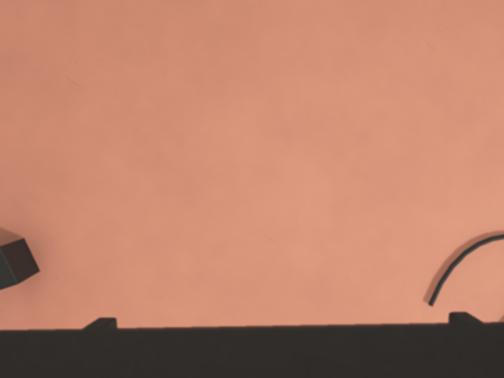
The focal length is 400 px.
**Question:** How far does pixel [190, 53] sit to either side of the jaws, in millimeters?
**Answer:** left: 62 mm

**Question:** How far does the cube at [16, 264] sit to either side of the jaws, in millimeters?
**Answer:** left: 184 mm

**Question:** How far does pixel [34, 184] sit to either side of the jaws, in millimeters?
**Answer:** left: 177 mm

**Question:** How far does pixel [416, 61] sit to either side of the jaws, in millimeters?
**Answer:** right: 92 mm

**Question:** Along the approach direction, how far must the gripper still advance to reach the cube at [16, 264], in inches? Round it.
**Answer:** roughly 6 in

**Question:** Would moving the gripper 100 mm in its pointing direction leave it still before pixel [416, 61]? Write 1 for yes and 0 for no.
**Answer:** 1

